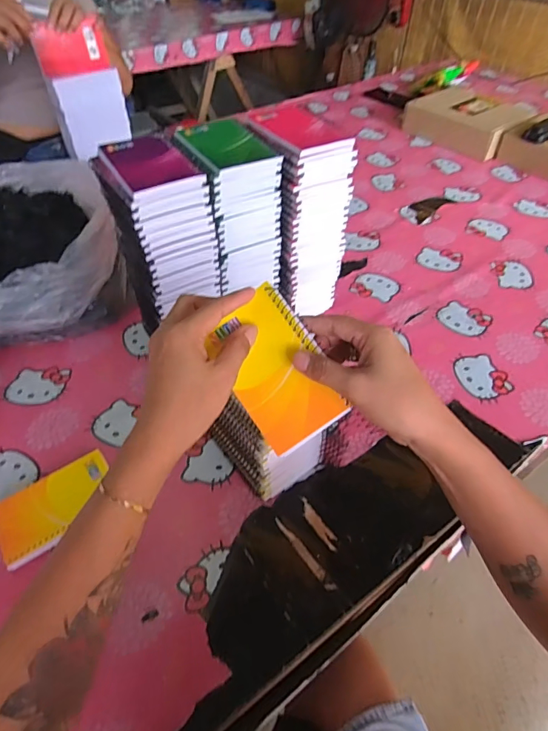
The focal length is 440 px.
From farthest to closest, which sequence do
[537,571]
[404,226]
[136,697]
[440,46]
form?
[440,46]
[404,226]
[136,697]
[537,571]

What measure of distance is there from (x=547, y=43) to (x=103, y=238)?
180.5 centimetres

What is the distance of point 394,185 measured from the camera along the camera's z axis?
3.481 ft

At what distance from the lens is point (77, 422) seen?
1.976 ft

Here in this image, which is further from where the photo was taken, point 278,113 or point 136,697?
point 278,113

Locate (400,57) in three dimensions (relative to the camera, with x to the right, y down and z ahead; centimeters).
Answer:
(60.0, -145.7, 207.4)

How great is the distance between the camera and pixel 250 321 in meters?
0.382

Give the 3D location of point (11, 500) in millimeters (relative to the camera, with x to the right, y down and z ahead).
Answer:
(-304, 156, 507)

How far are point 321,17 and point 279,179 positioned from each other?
2.366 m

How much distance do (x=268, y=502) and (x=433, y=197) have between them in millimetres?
841

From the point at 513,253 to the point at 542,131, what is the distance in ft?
1.327

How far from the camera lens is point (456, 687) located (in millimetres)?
1155

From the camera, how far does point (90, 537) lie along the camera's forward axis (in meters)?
0.292

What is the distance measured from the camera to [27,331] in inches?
26.48

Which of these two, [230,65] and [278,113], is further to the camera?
[230,65]

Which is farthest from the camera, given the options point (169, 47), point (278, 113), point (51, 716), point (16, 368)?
point (169, 47)

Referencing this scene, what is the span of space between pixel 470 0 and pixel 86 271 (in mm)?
1971

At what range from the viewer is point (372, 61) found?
2147 mm

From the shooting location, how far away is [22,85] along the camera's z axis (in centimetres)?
107.4

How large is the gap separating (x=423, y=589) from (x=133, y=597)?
3.678ft

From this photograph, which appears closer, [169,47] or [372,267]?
[372,267]

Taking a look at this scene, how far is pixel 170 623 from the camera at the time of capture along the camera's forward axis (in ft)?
1.443

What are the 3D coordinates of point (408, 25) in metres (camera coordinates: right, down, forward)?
(0.605, -1.531, 1.977)
